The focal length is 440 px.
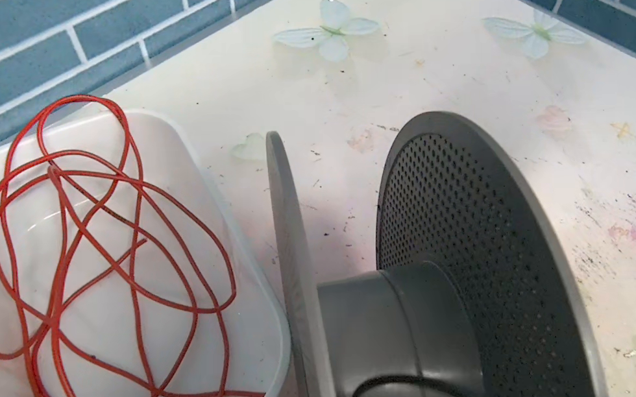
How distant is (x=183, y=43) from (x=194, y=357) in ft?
1.166

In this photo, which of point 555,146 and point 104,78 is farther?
point 104,78

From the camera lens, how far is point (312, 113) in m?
0.438

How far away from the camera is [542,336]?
0.115m

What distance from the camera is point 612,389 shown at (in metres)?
0.280

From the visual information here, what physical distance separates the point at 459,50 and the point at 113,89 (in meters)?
0.371

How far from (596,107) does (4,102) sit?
22.49 inches

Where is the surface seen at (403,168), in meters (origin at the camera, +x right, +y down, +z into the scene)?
(0.039, -0.011, 0.201)

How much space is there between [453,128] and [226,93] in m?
0.334

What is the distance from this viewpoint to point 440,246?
0.561ft

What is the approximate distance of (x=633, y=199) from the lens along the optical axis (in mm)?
381

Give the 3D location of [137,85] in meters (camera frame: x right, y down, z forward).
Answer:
(-0.178, -0.099, 0.455)

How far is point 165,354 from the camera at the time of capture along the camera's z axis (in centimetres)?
29.0

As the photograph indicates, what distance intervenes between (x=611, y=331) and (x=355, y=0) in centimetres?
43.2

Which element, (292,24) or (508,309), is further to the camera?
(292,24)

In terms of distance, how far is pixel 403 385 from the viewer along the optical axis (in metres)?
0.147

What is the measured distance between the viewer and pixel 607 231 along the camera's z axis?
14.15 inches

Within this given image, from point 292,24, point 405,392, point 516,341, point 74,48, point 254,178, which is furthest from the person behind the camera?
point 292,24

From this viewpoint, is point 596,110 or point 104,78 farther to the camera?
point 104,78

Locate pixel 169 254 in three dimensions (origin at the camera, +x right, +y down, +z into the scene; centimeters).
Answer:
(-10.9, 4.1, 32.1)

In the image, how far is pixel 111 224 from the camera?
350 millimetres

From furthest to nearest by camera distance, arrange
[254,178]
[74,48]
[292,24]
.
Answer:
1. [292,24]
2. [74,48]
3. [254,178]

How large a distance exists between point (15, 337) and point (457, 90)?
0.429m
